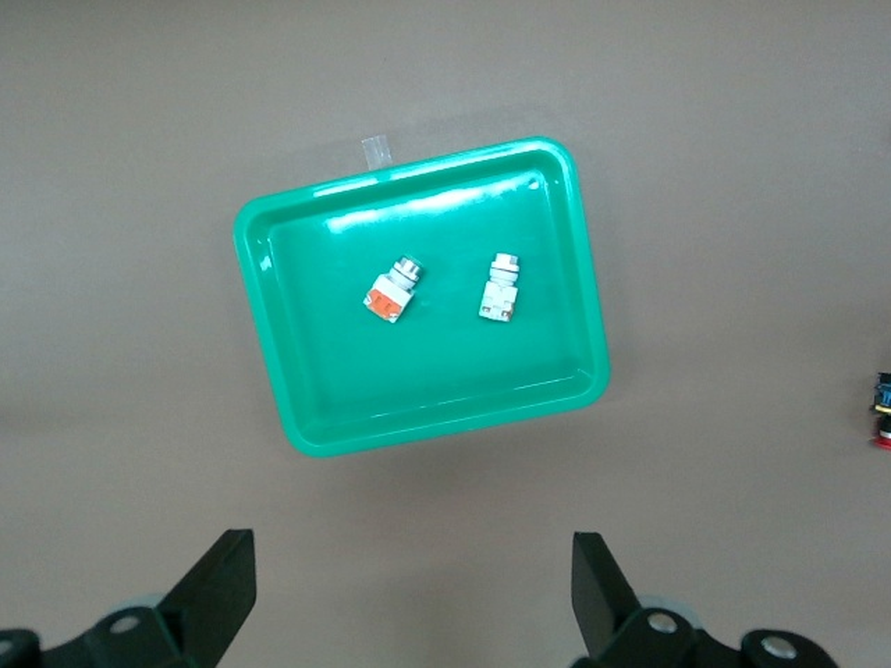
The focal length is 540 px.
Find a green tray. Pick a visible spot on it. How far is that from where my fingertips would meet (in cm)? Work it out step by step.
Where the fingertips would meet: pixel (415, 543), depth: about 16.4 cm
Green tray: pixel (418, 390), depth: about 56.9 cm
Forward = object depth - fingertip depth = 56.9 - 16.4 = 40.5 cm
Right of the fingertips: about -2.3 cm
Down from the fingertips: about -0.9 cm
Total distance = sqrt(forward^2 + right^2 + down^2) = sqrt(40.5^2 + (-2.3)^2 + (-0.9)^2) = 40.6 cm
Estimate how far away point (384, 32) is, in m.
0.506
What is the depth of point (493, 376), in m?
0.564
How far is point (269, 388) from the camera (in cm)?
57.4
